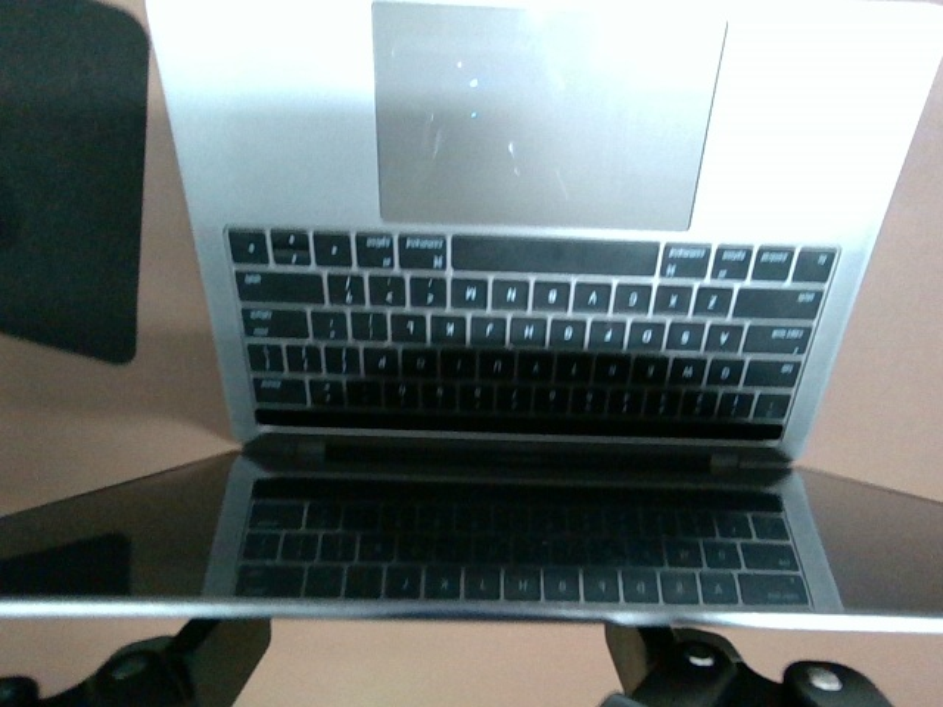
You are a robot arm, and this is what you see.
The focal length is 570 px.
Query: How far would my fingertips travel in a straight line to get to the laptop at (545, 326)?
Result: 5.4in
